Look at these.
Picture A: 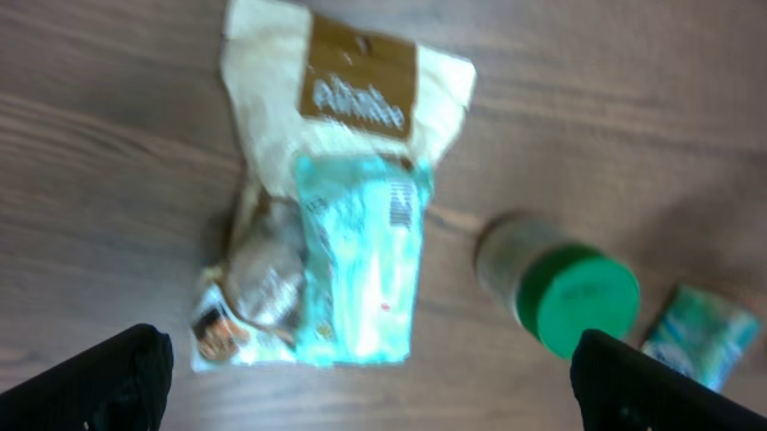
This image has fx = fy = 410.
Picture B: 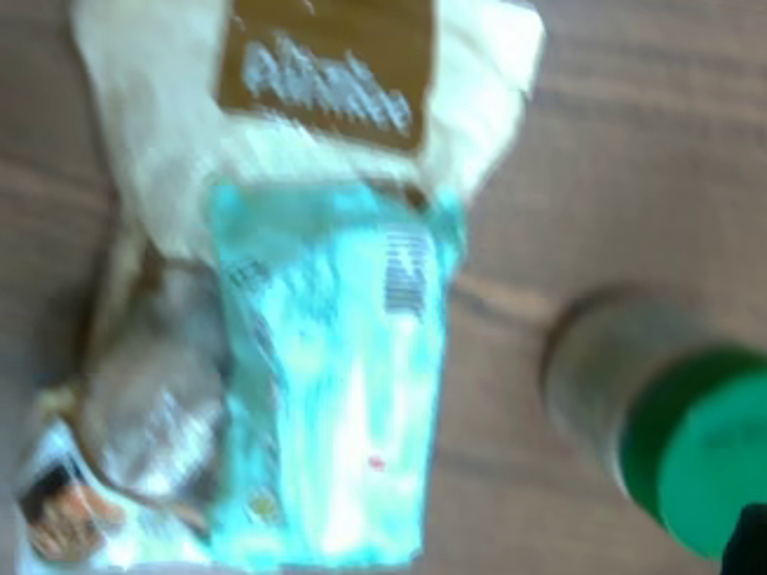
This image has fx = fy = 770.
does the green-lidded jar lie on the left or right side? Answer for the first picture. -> right
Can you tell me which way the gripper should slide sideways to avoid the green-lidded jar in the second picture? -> left
